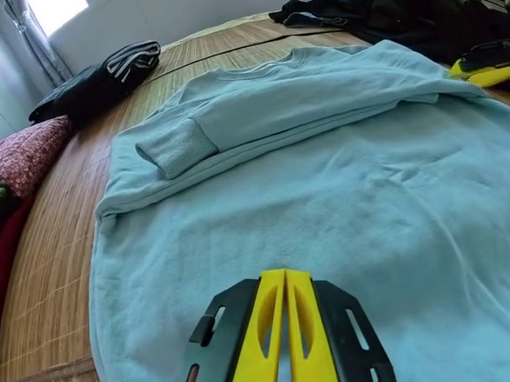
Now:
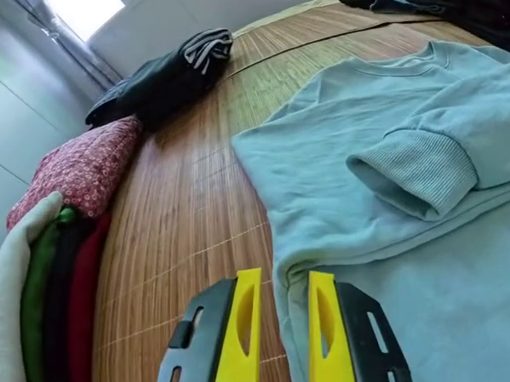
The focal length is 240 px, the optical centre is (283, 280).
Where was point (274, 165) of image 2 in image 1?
[123, 153]
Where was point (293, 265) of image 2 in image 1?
[104, 209]
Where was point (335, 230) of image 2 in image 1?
[131, 186]
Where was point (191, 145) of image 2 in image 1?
[97, 141]
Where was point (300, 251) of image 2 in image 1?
[106, 199]
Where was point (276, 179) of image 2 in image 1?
[118, 162]
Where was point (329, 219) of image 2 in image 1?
[132, 180]
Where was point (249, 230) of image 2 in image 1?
hidden
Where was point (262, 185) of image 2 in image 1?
[111, 165]
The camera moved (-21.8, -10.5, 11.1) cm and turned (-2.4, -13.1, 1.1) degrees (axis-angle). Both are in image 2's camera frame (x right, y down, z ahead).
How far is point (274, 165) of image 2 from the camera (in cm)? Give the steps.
In image 1: (123, 153)
Lens distortion: too large to triangulate
Depth ≈ 32.3 cm
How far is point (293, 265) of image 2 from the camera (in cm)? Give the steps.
In image 1: (104, 209)
Lens distortion: too large to triangulate
Depth ≈ 24.3 cm
